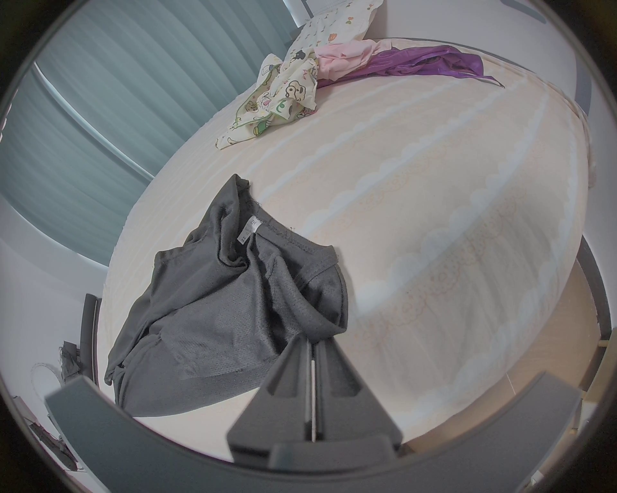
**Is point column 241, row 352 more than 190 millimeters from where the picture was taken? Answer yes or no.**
No.

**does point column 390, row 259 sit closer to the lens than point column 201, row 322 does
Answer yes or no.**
Yes.

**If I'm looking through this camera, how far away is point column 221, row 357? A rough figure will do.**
Approx. 104 millimeters.

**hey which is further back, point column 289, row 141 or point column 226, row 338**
Point column 289, row 141.

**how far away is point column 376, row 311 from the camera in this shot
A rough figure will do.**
Approx. 94 millimeters.

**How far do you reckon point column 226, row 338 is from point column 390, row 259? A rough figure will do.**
Approx. 131 millimeters.

